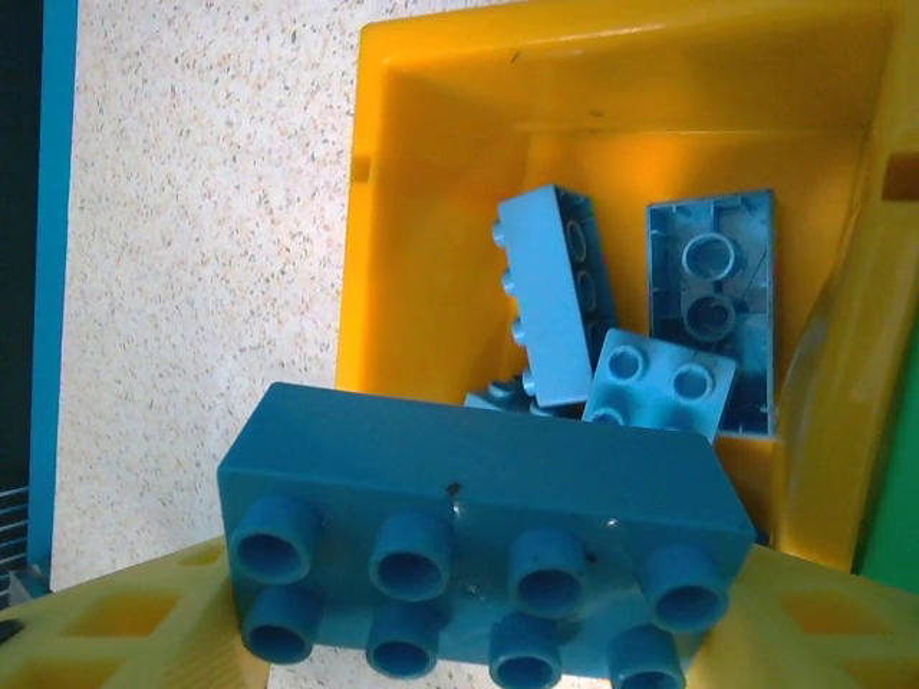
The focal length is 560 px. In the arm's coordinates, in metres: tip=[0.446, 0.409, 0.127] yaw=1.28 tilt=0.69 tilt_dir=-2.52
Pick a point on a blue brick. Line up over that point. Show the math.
Blue brick: pixel (409, 531)
Going straight down, the gripper lands at: (470, 558)
Error right in the image ≈ 0.009 m (measured parallel to the ground, though from here the point appears left of the landing spot)
Error up in the image ≈ 0.015 m
Image right, in the arm's axes = (cos(yaw), sin(yaw)) = (cos(1.28), sin(1.28)) = (0.287, 0.958)
Image up, in the arm's axes = (-sin(yaw), cos(yaw)) = (-0.958, 0.287)
Move = error right * image right + error up * image up = 0.009 * (0.287, 0.958) + 0.015 * (-0.958, 0.287) = (-0.012, 0.013) m
New position = tip + move = (0.446, 0.409) + (-0.012, 0.013) = (0.434, 0.422) m
Distance to move = sqrt((-0.012)^2 + 0.013^2) = 0.018 m
Lined up to begin with (within 0.02 m)? 0.018 < 0.02, so yes
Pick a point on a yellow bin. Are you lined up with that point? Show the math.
Yellow bin: pixel (629, 104)
Going straight down, the gripper lands at: (470, 558)
Error right in the image ≈ 0.004 m
Error up in the image ≈ 0.096 m
Image right, in the arm's axes = (cos(yaw), sin(yaw)) = (cos(1.28), sin(1.28)) = (0.287, 0.958)
Image up, in the arm's axes = (-sin(yaw), cos(yaw)) = (-0.958, 0.287)
Move = error right * image right + error up * image up = 0.004 * (0.287, 0.958) + 0.096 * (-0.958, 0.287) = (-0.091, 0.031) m
New position = tip + move = (0.446, 0.409) + (-0.091, 0.031) = (0.355, 0.440) m
Distance to move = sqrt((-0.091)^2 + 0.031^2) = 0.096 m
Lined up (within 0.02 m)? 0.096 >= 0.02, so no
